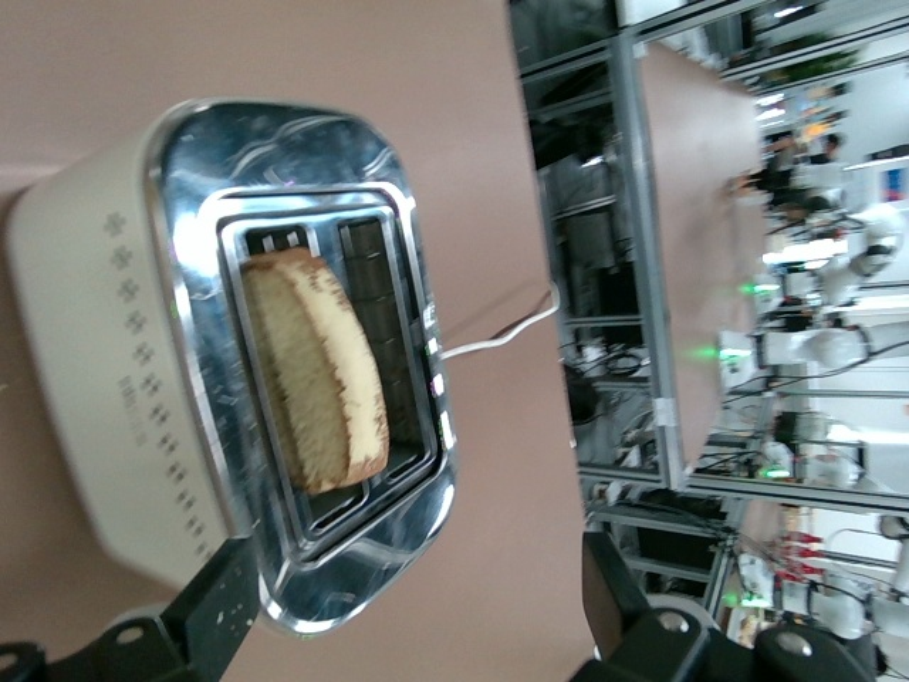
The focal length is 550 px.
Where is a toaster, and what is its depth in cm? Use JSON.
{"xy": [122, 354], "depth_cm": 22.9}
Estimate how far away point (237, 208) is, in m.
0.221
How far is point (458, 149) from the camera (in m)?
0.661
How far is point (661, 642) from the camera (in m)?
0.097
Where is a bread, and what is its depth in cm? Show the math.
Pixel: (316, 372)
Edge pixels: (286, 249), (350, 485)
Apparent span = sqrt((350 - 286)**2 + (485 - 249)**2) = 245 px
Physical span ~ 9.9 cm
Distance from the camera = focal length * physical span / apparent span = 550 * 9.9 / 245 = 22.2 cm
